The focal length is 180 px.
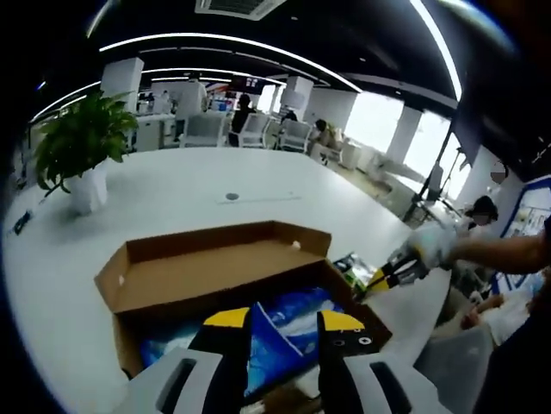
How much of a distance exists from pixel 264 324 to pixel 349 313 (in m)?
0.122

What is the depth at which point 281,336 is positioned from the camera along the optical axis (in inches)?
7.42

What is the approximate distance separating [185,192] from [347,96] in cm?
559.3

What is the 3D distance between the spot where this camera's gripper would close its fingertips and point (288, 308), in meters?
0.121

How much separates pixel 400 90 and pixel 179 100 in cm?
455.9

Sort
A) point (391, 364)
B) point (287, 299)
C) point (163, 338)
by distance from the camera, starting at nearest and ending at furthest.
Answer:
point (391, 364) → point (163, 338) → point (287, 299)

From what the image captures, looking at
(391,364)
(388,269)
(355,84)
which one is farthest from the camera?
(355,84)

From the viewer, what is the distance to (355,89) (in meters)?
3.713

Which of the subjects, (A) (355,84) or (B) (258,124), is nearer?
(B) (258,124)

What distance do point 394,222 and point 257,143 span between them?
2.338 meters

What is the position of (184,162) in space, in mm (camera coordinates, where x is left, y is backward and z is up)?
(426, -653, 271)

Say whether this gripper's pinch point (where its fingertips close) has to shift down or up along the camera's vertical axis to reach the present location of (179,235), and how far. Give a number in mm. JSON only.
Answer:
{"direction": "up", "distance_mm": 35}

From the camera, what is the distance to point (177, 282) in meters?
0.194

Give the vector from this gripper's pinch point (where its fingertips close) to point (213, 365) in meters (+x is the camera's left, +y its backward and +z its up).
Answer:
(0.024, 0.075, -0.001)

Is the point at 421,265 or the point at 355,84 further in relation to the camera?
the point at 355,84

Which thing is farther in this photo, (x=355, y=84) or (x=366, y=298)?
(x=355, y=84)

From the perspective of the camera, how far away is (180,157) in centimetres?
69.2

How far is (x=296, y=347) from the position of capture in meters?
0.186

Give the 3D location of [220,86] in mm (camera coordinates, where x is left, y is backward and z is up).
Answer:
(2247, -4674, 4881)

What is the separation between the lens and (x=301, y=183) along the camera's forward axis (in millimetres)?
746

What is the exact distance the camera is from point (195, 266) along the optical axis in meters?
0.246

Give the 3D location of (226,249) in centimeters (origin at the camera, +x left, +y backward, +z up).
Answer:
(10.7, -32.1, -4.2)

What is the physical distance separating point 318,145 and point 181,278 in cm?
325.9

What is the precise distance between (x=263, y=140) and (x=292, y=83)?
143.05 inches

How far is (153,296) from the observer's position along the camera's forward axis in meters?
0.155

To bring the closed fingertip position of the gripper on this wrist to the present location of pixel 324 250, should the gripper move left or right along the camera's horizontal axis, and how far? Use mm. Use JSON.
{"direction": "right", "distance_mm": 63}

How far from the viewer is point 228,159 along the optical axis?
0.784 m
